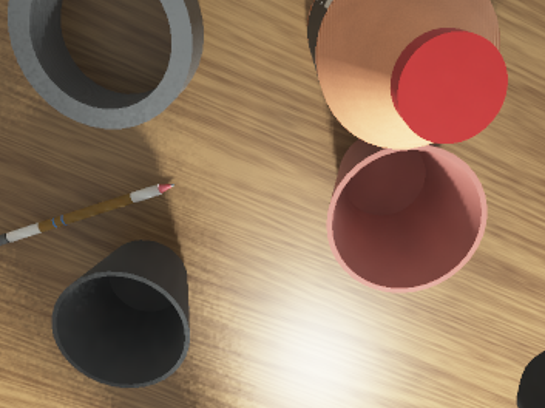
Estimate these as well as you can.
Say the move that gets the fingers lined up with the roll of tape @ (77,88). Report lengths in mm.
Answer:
left by 119, up by 6
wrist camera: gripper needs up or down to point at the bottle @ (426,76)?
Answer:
up
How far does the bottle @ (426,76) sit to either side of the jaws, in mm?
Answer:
right by 45
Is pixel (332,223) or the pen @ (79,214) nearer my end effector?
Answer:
pixel (332,223)
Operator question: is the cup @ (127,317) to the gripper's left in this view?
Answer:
yep
